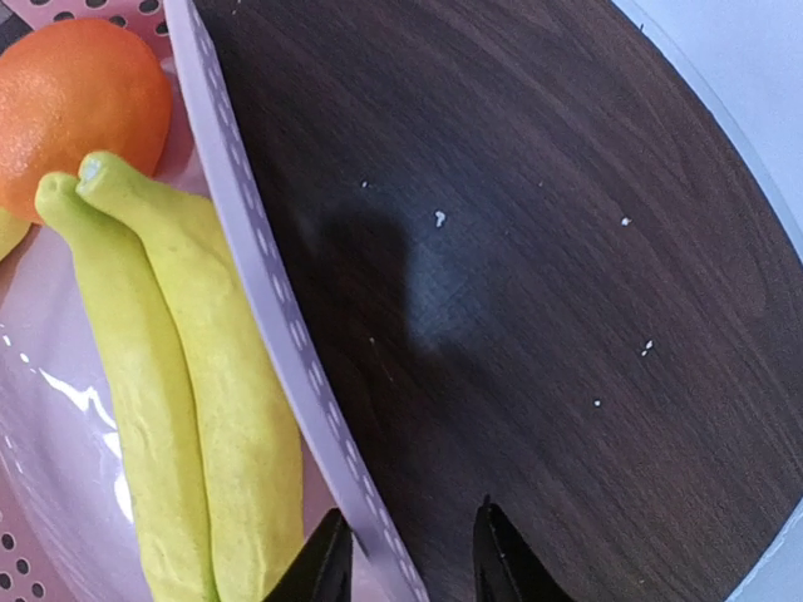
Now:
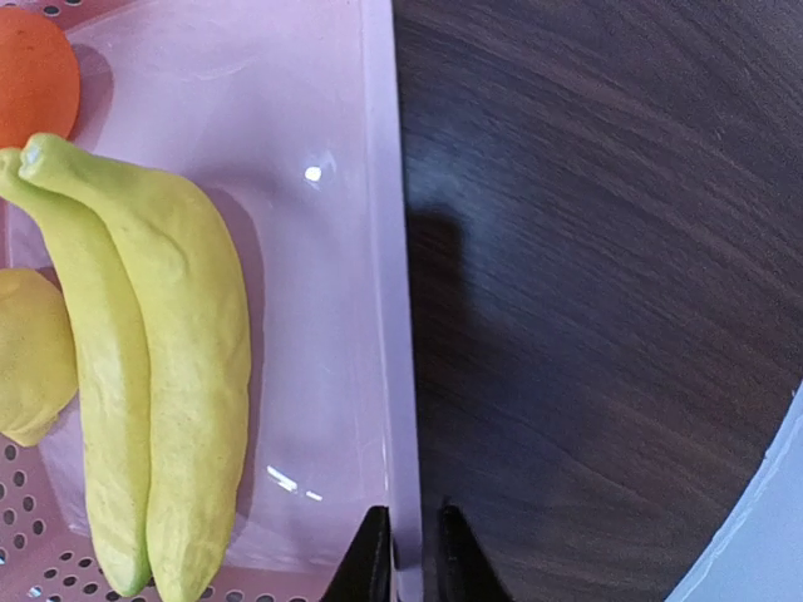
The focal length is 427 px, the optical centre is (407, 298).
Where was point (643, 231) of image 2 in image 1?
out of view
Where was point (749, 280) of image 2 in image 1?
out of view
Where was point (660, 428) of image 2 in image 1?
out of view
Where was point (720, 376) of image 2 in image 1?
out of view
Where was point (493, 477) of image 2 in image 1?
out of view
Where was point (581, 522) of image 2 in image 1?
out of view
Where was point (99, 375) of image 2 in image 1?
moved
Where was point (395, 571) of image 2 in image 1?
on the gripper
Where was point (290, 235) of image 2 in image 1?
out of view
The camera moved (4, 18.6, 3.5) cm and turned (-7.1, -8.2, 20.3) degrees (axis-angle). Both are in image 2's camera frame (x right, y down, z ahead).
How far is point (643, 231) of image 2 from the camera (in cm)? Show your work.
Match in image 1: out of view, so can't triangulate
Depth by eye: about 14.9 cm
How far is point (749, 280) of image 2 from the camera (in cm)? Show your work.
Match in image 1: out of view, so can't triangulate
Depth by eye: about 15.0 cm
